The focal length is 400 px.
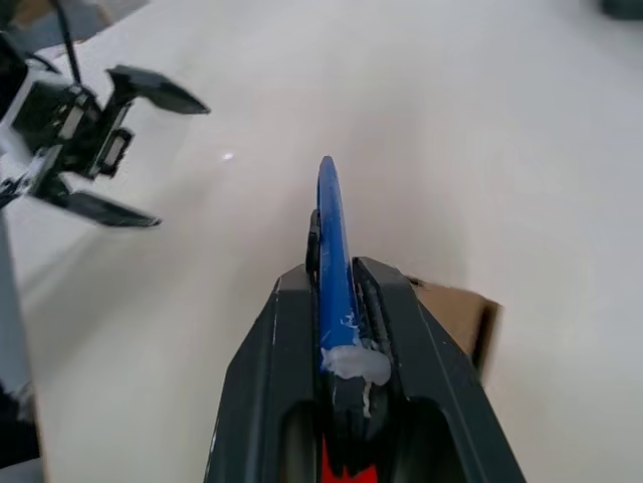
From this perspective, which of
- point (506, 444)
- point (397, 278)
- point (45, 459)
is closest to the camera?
point (506, 444)

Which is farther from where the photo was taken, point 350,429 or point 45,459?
point 45,459

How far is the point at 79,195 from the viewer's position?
10.13 inches

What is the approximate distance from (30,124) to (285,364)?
0.26m

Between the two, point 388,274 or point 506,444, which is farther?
point 388,274

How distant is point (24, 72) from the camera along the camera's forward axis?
0.23 metres

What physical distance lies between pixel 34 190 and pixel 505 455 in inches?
10.79

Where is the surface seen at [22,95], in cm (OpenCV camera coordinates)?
(-17.5, -8.7, 23.4)

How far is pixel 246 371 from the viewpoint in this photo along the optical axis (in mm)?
60

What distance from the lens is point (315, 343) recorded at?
66mm

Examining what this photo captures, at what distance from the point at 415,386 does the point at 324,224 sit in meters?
0.05

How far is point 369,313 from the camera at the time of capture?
7.3 centimetres

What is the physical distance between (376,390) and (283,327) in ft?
0.06

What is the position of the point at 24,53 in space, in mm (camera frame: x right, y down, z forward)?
(-177, -114, 239)

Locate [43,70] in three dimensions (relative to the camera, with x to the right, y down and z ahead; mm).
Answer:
(-167, -105, 240)

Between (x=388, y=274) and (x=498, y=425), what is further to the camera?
(x=388, y=274)

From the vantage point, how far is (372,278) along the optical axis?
0.08m

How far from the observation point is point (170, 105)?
0.903ft

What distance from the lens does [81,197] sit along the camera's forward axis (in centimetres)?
25.7

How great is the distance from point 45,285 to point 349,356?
1.260ft

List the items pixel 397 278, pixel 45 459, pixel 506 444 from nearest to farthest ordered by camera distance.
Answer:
1. pixel 506 444
2. pixel 397 278
3. pixel 45 459

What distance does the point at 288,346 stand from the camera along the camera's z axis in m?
0.06
